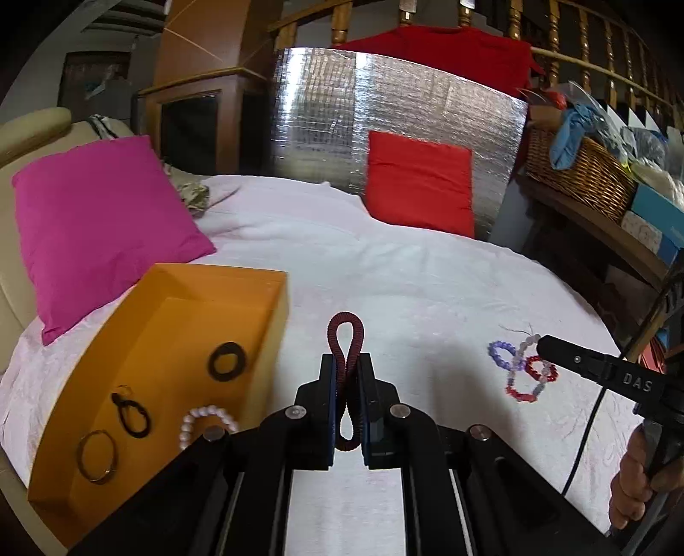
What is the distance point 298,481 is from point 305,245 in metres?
0.44

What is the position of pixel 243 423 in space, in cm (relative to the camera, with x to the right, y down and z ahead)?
(-7.1, 9.4, 16.4)

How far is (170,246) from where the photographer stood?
392 millimetres

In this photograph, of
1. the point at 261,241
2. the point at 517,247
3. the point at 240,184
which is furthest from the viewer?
the point at 517,247

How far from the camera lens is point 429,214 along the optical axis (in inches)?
31.05

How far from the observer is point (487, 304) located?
41.6 centimetres

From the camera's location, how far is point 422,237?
63.2 centimetres

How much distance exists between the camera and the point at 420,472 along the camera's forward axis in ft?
0.17

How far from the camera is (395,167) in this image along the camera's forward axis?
2.687 ft

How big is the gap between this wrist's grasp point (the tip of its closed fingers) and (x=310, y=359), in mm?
166

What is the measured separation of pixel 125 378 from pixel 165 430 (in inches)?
3.76

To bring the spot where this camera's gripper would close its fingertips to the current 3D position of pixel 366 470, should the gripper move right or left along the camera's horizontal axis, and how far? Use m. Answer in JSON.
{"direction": "right", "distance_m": 0.022}

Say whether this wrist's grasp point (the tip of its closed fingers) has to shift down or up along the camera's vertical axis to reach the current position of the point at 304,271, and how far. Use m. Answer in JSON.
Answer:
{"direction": "up", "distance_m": 0.073}

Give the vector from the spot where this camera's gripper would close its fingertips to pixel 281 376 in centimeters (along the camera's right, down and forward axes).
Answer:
(-6.3, 5.2, 13.2)

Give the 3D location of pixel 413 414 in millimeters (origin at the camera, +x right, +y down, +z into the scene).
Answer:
(22, 38, 74)

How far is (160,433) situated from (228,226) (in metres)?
0.48

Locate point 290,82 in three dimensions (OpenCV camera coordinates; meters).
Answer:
(-0.195, -0.801, 0.743)

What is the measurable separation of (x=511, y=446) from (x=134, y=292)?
0.47m

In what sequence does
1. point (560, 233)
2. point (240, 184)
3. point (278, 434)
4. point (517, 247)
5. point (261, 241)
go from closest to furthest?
point (278, 434), point (261, 241), point (240, 184), point (560, 233), point (517, 247)

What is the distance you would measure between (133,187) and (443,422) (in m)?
0.60

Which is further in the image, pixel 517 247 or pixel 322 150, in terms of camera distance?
pixel 517 247

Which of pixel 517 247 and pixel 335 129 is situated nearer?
pixel 335 129

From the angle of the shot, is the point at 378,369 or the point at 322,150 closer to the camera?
the point at 378,369

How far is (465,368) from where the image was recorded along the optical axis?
0.30 meters

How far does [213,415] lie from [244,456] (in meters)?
0.18

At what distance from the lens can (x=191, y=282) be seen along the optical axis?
31.5 cm

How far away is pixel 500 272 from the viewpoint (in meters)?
0.55
